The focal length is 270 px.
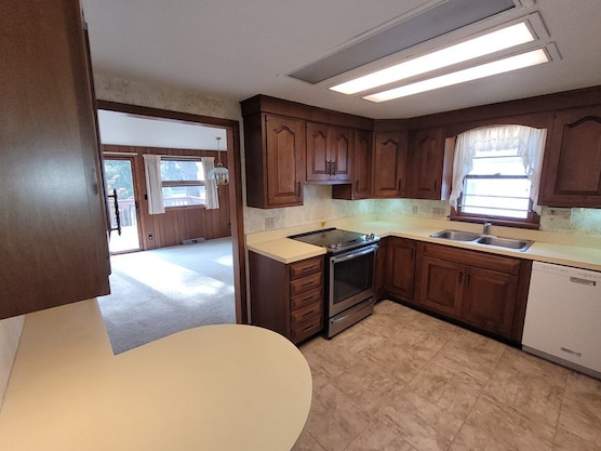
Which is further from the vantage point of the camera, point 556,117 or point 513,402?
point 556,117

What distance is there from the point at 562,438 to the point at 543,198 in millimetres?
1823

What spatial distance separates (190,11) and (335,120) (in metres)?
1.94

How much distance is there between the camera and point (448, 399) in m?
1.97

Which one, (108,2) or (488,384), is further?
(488,384)

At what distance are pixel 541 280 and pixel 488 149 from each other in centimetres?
139

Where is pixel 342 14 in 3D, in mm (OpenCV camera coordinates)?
(178, -907, 1131)

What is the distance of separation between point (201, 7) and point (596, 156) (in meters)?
3.01

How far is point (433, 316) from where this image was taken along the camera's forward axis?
121 inches

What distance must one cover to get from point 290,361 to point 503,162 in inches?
122

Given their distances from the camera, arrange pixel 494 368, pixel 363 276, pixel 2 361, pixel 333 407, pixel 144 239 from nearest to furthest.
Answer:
pixel 2 361 → pixel 333 407 → pixel 494 368 → pixel 363 276 → pixel 144 239

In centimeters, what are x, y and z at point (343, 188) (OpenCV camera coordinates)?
(52, -46, 329)

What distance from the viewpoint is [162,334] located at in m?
2.87

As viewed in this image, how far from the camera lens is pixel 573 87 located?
2.09 meters

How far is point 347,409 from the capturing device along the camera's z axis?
1.90 m

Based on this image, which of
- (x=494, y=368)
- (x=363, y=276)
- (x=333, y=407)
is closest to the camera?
(x=333, y=407)

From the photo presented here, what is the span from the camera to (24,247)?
504 millimetres

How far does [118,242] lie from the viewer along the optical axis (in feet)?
19.8

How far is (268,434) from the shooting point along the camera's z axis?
2.55 feet

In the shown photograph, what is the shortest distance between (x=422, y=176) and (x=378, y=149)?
0.61m

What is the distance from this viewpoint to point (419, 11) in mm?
1109

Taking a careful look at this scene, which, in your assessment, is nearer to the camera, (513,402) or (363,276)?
(513,402)

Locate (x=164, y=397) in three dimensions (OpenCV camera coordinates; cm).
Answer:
(-44, 56, 90)
